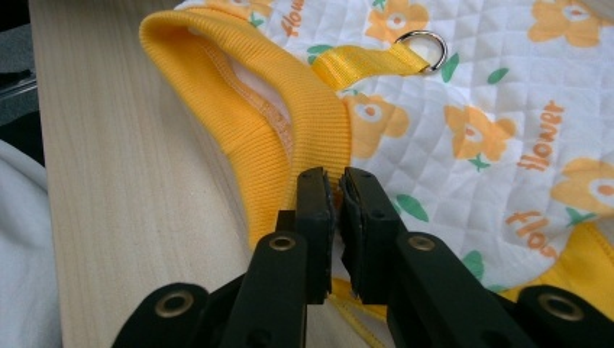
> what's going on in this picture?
a black two-fingered gripper is positioned over a white quilted garment with orange flowers, yellow ribbed trim and a yellow strap holding a metal ring.
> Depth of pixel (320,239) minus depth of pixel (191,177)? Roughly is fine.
-71mm
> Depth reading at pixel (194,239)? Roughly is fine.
131mm
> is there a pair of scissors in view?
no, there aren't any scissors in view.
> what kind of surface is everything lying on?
it's on a light wood-grain surface, like a table.
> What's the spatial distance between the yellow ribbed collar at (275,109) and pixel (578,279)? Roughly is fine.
115mm
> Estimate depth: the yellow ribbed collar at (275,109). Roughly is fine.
121mm
